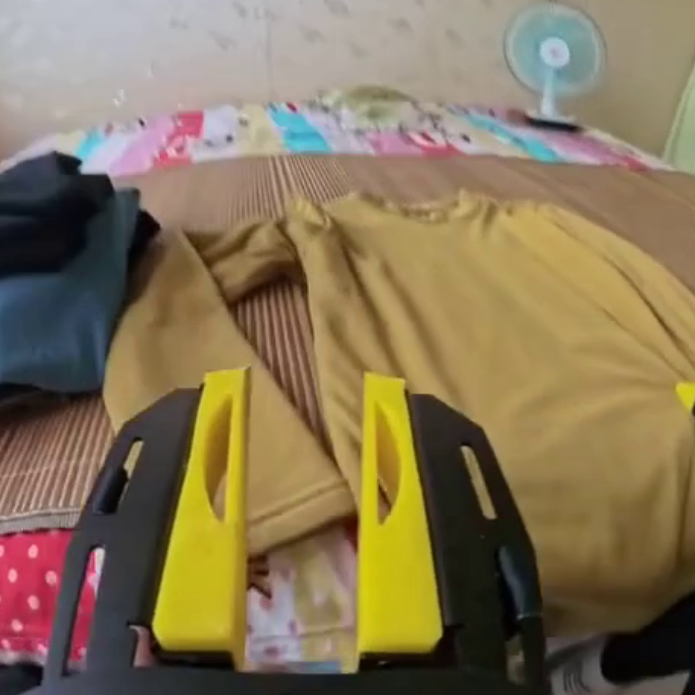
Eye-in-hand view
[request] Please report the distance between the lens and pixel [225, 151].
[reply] Pixel [225, 151] sits about 106.1 cm away.
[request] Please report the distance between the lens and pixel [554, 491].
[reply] Pixel [554, 491] sits about 30.0 cm away.
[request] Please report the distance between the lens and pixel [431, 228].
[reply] Pixel [431, 228] sits about 68.0 cm away.
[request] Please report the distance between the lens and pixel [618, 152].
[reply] Pixel [618, 152] sits about 134.8 cm away.
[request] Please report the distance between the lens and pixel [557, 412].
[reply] Pixel [557, 412] sits about 36.7 cm away.
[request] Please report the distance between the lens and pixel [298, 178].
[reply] Pixel [298, 178] sits about 87.7 cm away.
